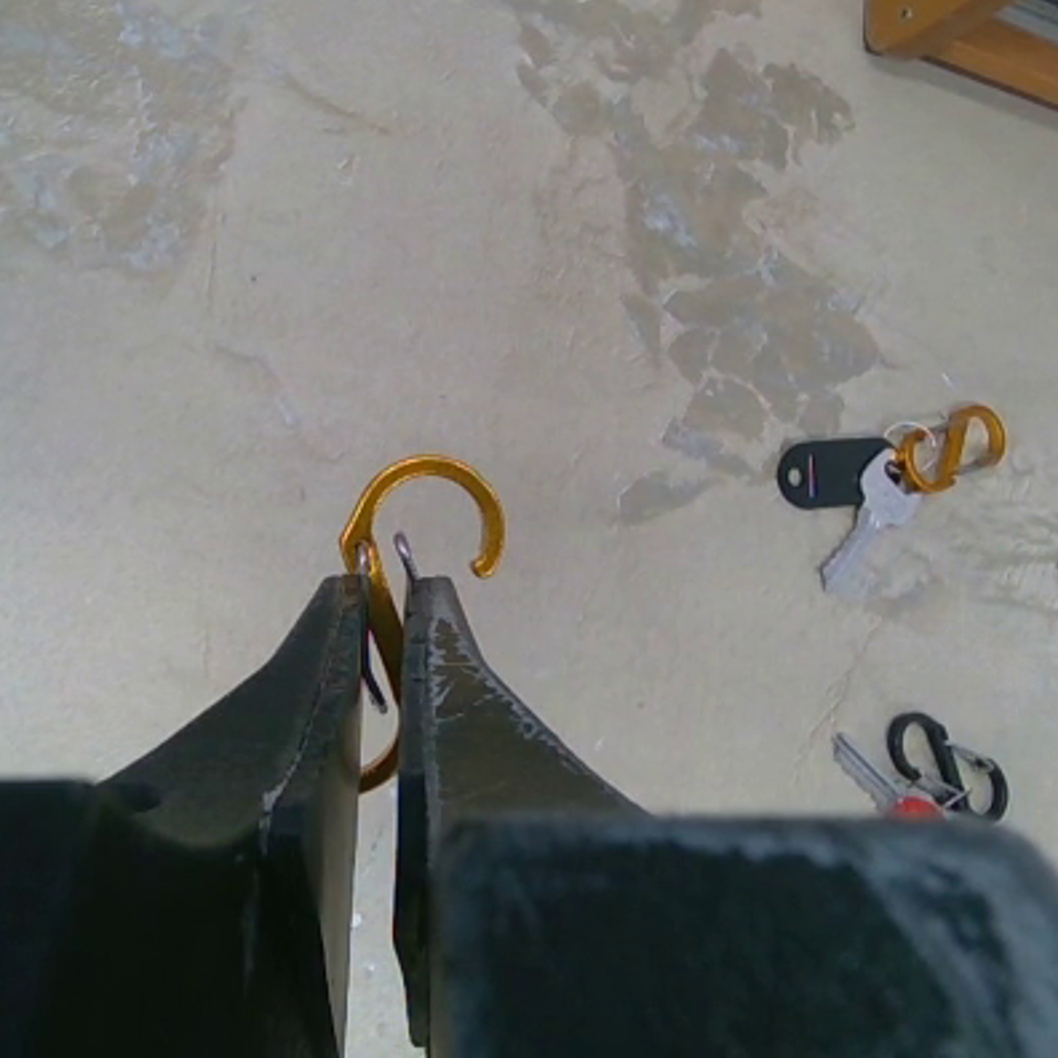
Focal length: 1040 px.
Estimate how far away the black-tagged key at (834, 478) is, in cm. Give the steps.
Actual size ≈ 2.2 cm
Edges: (831, 438), (836, 505)
Apparent size = sqrt((836 - 831)^2 + (505 - 438)^2) = 67 px
Depth = focal length * actual size / apparent size = 1040 * 2.2 / 67 = 34.1 cm
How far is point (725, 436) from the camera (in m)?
0.333
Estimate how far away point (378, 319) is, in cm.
30.0
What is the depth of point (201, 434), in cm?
28.1
